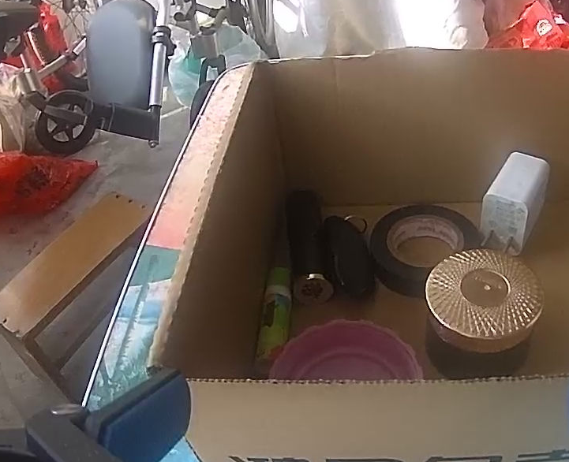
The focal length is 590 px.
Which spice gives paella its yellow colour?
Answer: Saffron
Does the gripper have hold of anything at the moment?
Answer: No, the gripper doesn't appear to be holding anything.
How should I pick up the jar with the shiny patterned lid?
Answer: Grip it around its body rather than by the lid, in case the lid is loose.
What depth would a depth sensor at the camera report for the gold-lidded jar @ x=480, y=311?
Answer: 27.0 centimetres
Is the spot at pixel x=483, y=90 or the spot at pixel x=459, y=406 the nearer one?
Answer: the spot at pixel x=459, y=406
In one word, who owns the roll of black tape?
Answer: Unknown
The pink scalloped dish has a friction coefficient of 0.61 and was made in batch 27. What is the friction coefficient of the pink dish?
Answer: 0.61
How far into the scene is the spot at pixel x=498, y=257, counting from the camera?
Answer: 29.1 centimetres
